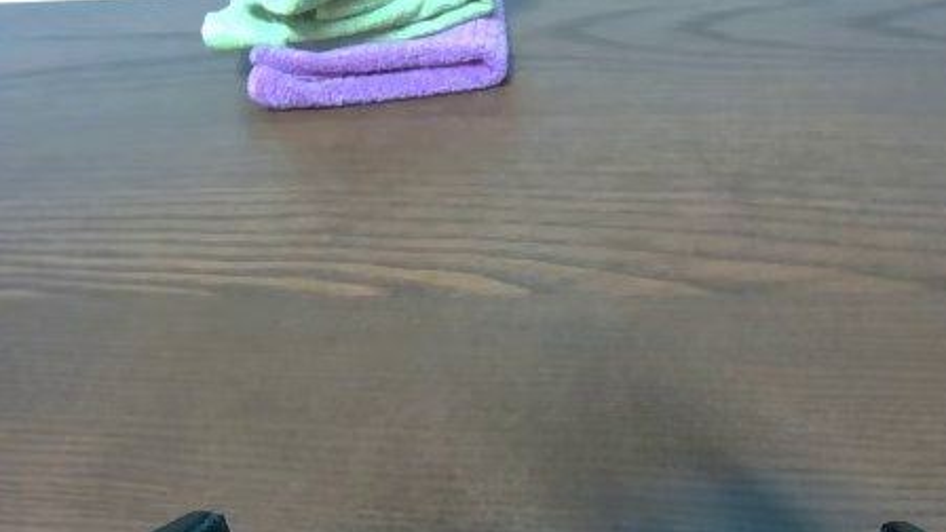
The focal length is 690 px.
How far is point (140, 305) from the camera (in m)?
0.299
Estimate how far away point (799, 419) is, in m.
0.235
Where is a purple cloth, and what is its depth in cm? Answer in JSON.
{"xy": [450, 62], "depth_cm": 40.4}
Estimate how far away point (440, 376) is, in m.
0.259
